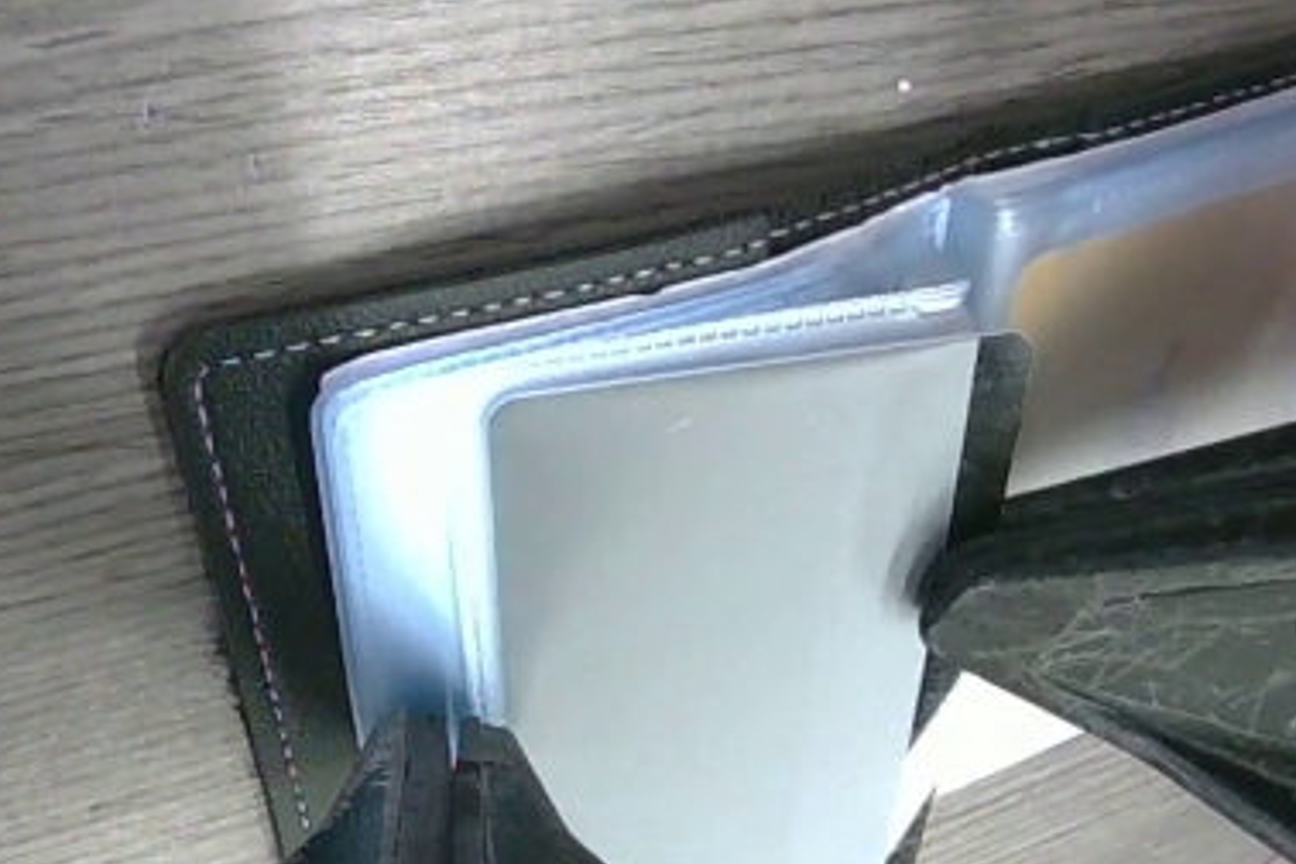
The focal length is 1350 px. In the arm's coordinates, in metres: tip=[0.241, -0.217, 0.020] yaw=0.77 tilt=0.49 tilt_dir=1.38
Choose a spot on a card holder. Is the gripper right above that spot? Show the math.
Card holder: at (241, 378)
Going straight down, the gripper lands at: (416, 695)
Error right in the picture ≈ -0.018 m
Error up in the picture ≈ 0.045 m
Picture right, in the arm's axes = (cos(yaw), sin(yaw)) = (cos(0.77), sin(0.77)) = (0.718, 0.696)
Picture up, in the arm's axes = (-sin(yaw), cos(yaw)) = (-0.696, 0.718)
Move = error right * picture right + error up * picture up = -0.018 * (0.718, 0.696) + 0.045 * (-0.696, 0.718) = (-0.044, 0.020) m
Goal = tip + move = (0.241, -0.217) + (-0.044, 0.020) = (0.197, -0.197) m
Length of the move = sqrt((-0.044)^2 + 0.020^2) = 0.048 m
Lined up (within 0.02 m)? 0.048 >= 0.02, so no
